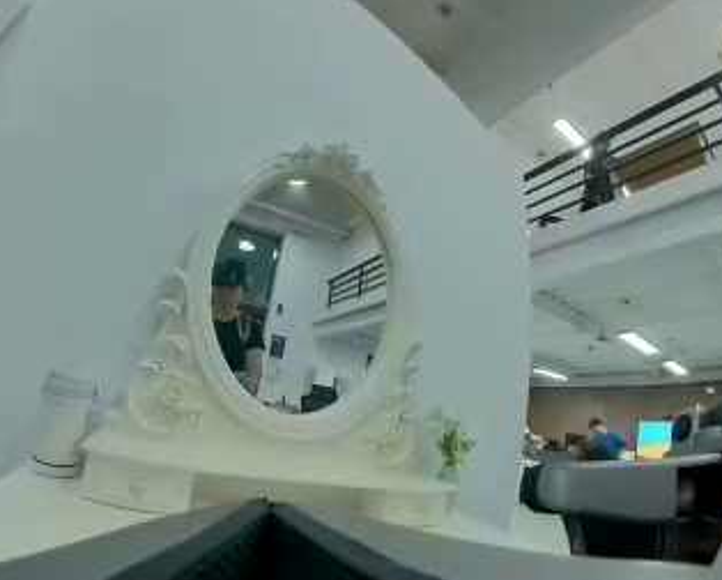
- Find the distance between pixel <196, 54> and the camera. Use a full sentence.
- Relative to the camera, pixel <196, 54> sits at a depth of 0.802 m.
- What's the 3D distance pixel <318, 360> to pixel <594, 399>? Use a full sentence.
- The real-world distance between pixel <318, 360> and pixel <594, 399> is approximately 7.776 m.
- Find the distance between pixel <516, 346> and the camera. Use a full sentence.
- From the lens, pixel <516, 346> is about 1.205 m away.
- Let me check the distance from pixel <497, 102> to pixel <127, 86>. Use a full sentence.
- The actual distance between pixel <497, 102> and pixel <127, 86> is close to 5.091 m.
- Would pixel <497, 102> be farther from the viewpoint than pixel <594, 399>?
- No.
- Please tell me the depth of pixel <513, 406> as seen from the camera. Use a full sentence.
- The distance between the camera and pixel <513, 406> comes out to 1.135 m.
